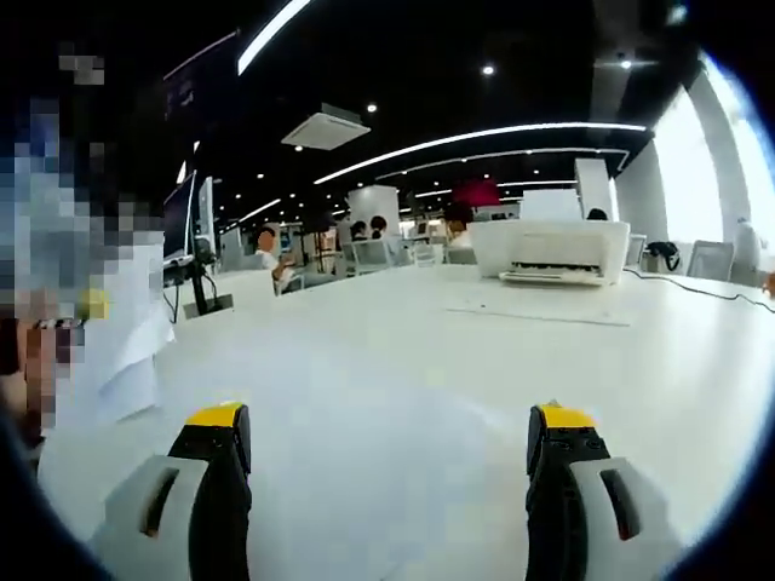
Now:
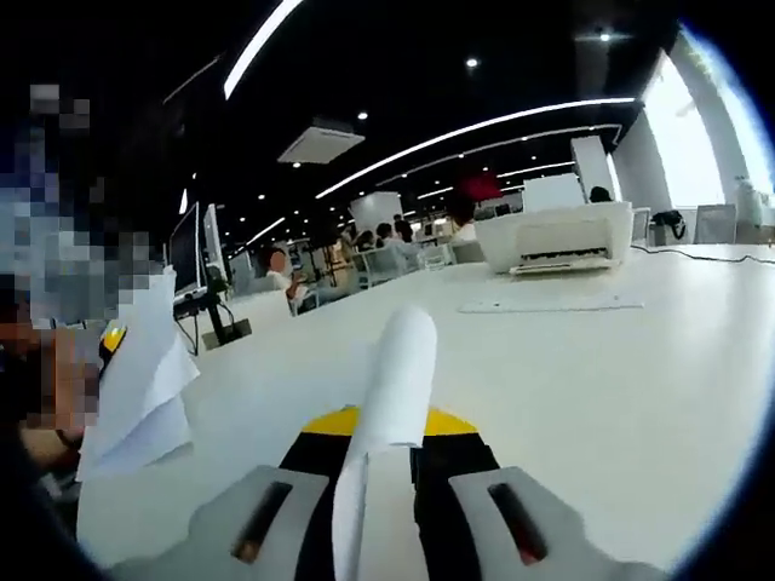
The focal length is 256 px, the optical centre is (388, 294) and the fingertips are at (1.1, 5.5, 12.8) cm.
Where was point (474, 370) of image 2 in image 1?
[455, 367]
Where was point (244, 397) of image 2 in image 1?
[217, 368]
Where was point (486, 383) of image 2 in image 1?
[467, 380]
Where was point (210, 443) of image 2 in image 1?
[177, 408]
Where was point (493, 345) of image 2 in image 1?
[477, 345]
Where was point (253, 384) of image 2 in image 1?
[228, 356]
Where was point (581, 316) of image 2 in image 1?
[567, 328]
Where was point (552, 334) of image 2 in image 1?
[538, 341]
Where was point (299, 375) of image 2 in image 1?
[276, 353]
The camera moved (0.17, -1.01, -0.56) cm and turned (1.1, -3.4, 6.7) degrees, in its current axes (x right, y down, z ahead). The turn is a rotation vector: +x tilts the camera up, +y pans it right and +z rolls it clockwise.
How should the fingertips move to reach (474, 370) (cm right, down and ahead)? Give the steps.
Match in image 1: (455, 367)
Lens distortion: small
Without the rotation = (455, 367) rotated by (-1.1, 3.4, -6.7) degrees = (481, 364)
Shift in x = 481 - 474 = 7 px, too small to triangulate
Depth ≈ 21.4 cm
Right of the camera ≈ 7.7 cm
Down from the camera ≈ 6.9 cm
From the fingertips = (right, down, depth) - fingertips = (7.7, 6.9, 21.4) - (1.1, 5.5, 12.8) = (6.6, 1.4, 8.6) cm
If I closed now, would that point be between the fingertips? no
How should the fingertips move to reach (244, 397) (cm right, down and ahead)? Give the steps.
Match in image 1: (217, 368)
Lens distortion: too large to triangulate
Depth ≈ 24.1 cm
Right of the camera ≈ -16.5 cm
Down from the camera ≈ 11.8 cm
From the fingertips = (right, down, depth) - fingertips = (-16.5, 11.8, 24.1) - (1.1, 5.5, 12.8) = (-17.6, 6.3, 11.3) cm
If I closed now, would that point be between the fingertips? no
